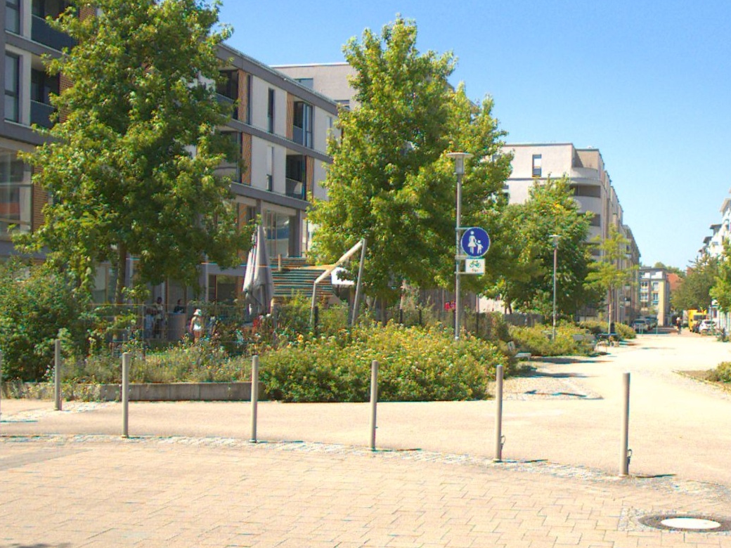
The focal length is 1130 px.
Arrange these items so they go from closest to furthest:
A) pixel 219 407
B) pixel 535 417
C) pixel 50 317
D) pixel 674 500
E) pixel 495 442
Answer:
pixel 674 500, pixel 495 442, pixel 535 417, pixel 219 407, pixel 50 317

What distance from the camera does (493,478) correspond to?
34.8 feet

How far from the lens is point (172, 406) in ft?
57.0

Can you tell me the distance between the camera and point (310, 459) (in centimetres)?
1191

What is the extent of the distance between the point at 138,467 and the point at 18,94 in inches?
1231

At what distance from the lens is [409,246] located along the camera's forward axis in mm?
31172

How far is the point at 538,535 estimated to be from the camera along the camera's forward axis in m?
7.82

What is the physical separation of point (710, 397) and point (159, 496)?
15.3m

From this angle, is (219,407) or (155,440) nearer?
(155,440)

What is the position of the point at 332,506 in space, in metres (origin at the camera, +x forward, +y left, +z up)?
(9.03, 0.26, -1.77)

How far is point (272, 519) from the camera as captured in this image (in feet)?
27.6

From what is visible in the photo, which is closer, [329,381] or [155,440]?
[155,440]

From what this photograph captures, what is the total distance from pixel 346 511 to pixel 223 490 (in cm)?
147

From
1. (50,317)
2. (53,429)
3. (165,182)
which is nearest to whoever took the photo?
(53,429)

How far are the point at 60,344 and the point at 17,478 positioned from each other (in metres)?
6.23

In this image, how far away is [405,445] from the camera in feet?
42.6

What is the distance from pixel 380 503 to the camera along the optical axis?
361 inches

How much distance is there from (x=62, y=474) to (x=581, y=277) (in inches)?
2300

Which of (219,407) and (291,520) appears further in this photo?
(219,407)

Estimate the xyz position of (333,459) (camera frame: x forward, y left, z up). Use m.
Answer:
(11.85, 0.33, -1.85)

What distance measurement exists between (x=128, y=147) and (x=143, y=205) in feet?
3.80

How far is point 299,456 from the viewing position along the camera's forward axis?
39.8ft

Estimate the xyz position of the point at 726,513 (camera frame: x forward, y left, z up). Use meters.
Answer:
(8.69, -2.84, -1.79)
